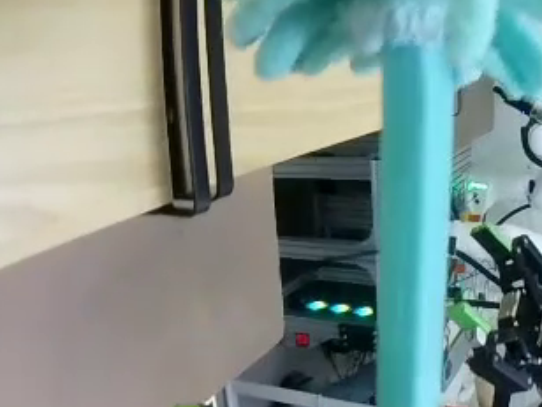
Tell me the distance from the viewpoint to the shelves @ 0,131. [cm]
20.2
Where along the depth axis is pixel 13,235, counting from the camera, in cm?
21.0
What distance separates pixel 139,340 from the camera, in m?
0.731
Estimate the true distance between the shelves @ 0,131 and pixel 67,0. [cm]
5.5
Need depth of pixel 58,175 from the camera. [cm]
22.6
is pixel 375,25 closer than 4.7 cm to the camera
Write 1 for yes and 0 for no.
0
